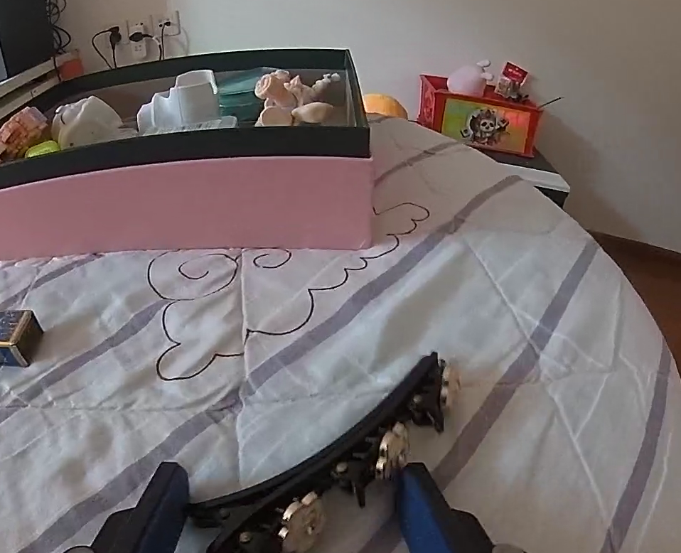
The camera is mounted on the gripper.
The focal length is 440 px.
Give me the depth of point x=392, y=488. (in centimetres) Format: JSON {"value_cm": 11.1}
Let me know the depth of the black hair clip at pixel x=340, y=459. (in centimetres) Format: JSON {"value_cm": 10.9}
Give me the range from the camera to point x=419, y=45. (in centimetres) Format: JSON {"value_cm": 121.7}
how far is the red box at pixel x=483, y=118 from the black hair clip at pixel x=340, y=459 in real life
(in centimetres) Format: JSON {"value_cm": 122.6}
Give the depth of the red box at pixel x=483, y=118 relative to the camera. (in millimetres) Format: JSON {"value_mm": 1148}
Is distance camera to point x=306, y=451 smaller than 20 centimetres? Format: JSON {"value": true}
